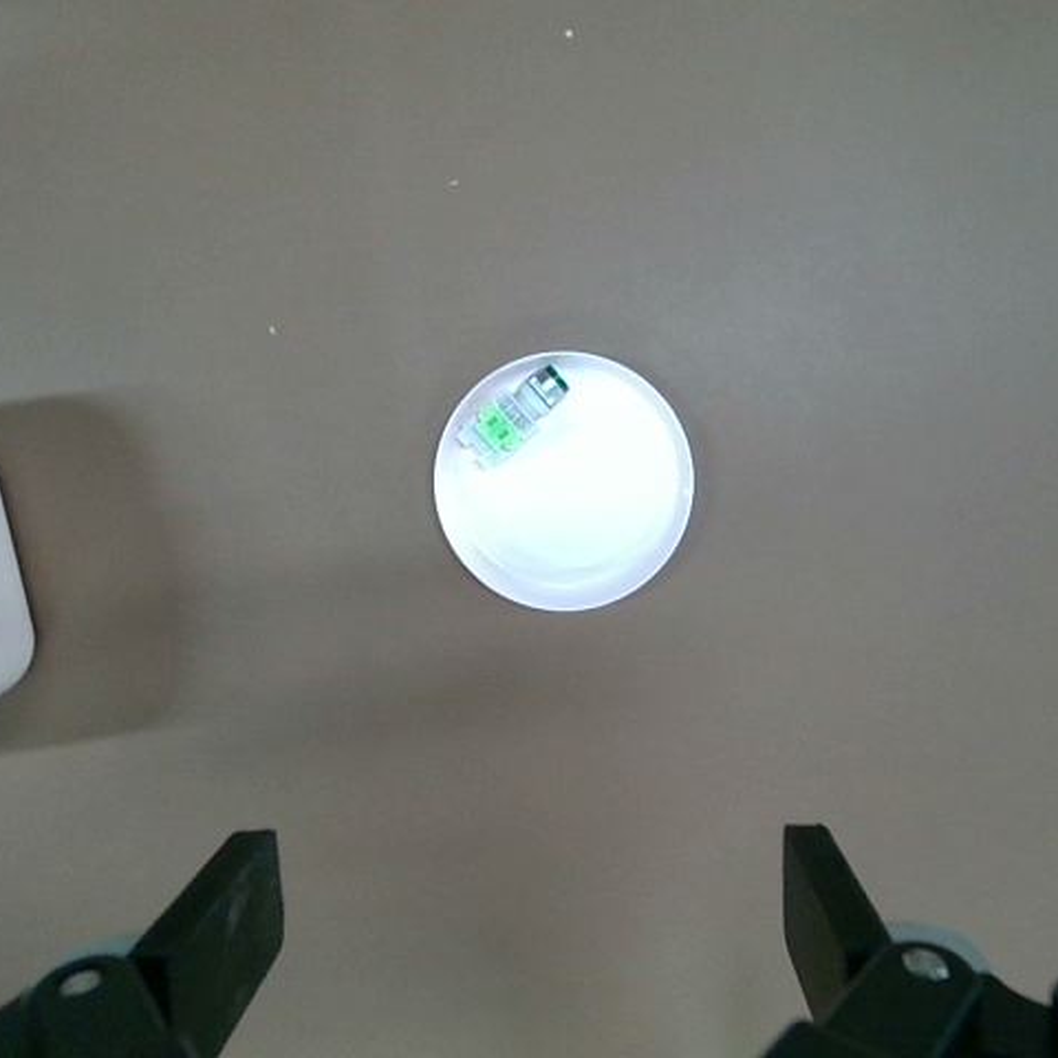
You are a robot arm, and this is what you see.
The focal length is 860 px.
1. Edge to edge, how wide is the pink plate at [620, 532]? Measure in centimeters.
Around 18.5cm across.
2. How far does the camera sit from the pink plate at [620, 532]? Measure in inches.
The depth is 24.5in.
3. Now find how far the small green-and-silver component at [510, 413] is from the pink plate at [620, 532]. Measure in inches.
Approximately 4.6in.
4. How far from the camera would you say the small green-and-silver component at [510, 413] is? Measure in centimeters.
Estimated at 59.1cm.
